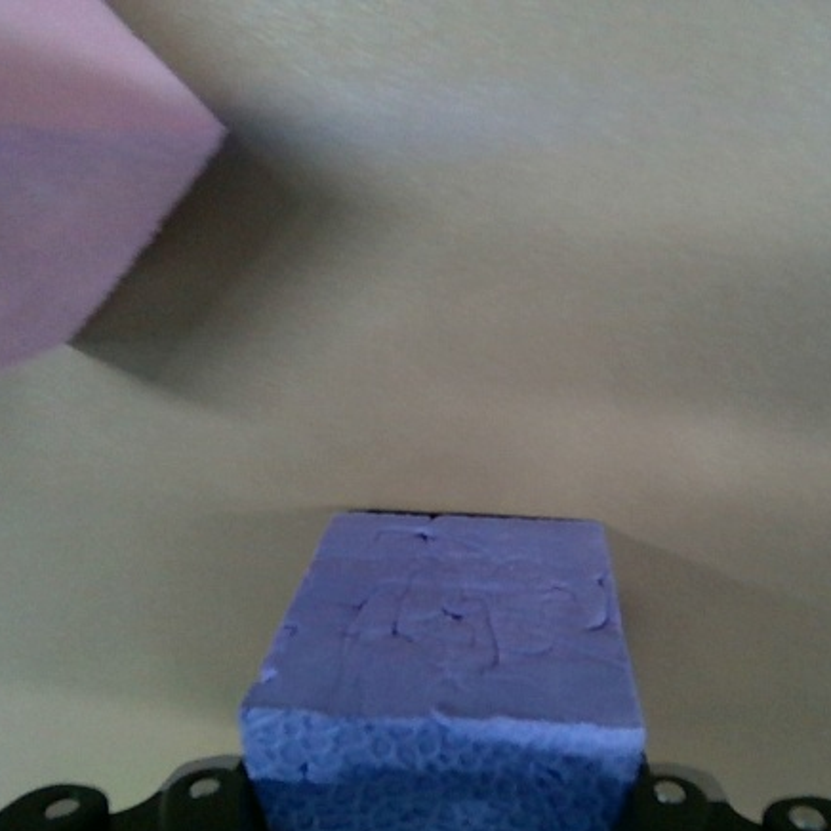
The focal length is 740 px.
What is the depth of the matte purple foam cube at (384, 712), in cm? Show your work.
Real span ~ 6.0 cm
Edge pixels: (240, 715), (639, 708)
Span in the image = sqrt((639 - 240)**2 + (715 - 708)**2) = 399 px
Depth = focal length * real span / span in the image = 740 * 6.0 / 399 = 11.1 cm
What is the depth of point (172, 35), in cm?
13.0
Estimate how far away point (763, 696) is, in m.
0.17
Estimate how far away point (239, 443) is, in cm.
16.2
